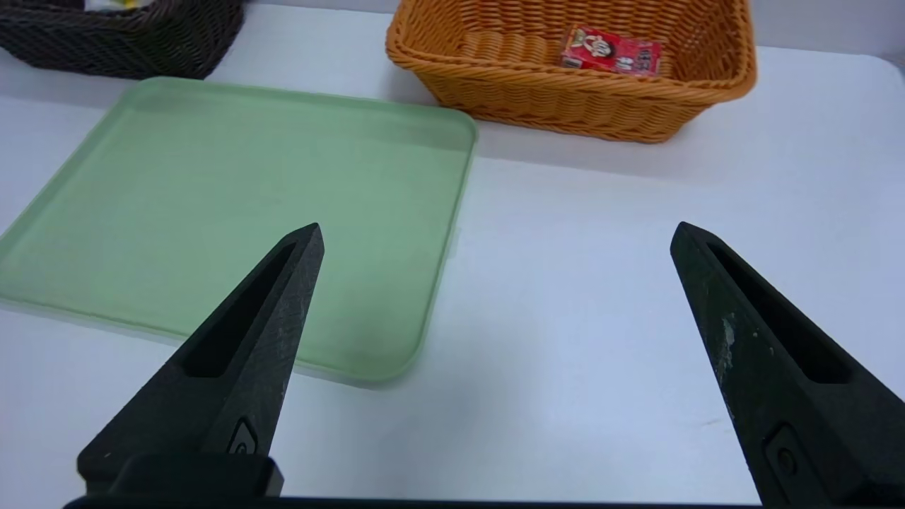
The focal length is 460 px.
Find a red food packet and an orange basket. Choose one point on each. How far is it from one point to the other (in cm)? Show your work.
Red food packet: at (595, 50), depth ~ 42.4 cm
Orange basket: at (476, 44), depth ~ 49.5 cm
Offset across the image ~ 11.4 cm
Depth offset = 49.5 - 42.4 = 7.1 cm
Distance = sqrt(offset across the image**2 + depth offset**2) = sqrt(11.4**2 + 7.1**2) = 13.4 cm
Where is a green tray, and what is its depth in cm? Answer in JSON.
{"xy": [215, 165], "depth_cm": 43.3}
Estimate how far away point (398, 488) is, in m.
0.29
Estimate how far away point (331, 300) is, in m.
0.35
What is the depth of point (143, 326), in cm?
34.9
